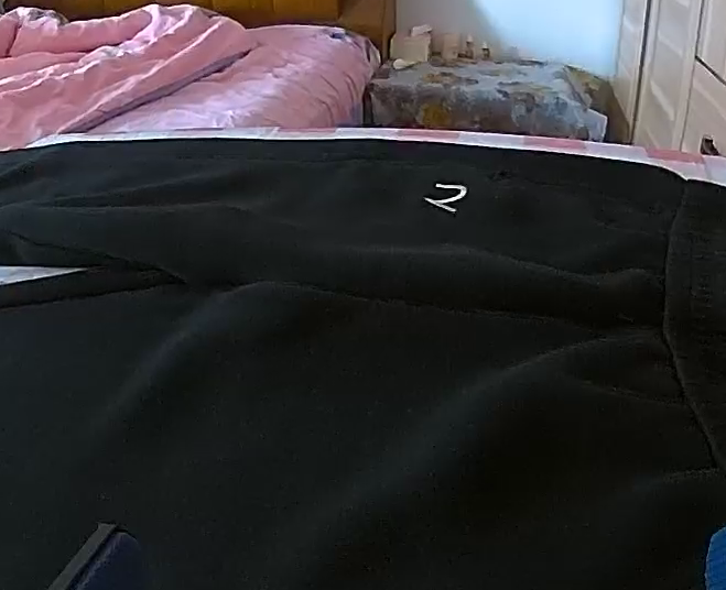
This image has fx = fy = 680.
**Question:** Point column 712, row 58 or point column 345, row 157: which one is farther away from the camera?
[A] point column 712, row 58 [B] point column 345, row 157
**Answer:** A

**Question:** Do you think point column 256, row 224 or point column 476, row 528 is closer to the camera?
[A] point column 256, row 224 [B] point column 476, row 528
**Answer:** B

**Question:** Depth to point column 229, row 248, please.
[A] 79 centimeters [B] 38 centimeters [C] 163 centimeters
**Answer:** B

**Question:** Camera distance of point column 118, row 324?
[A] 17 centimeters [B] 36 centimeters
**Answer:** B

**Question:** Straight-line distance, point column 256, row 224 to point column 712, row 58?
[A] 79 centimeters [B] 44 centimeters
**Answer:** A

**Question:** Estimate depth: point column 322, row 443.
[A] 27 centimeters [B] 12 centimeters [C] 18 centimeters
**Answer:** A

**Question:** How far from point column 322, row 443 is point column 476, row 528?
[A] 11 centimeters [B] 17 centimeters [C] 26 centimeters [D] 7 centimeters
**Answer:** D

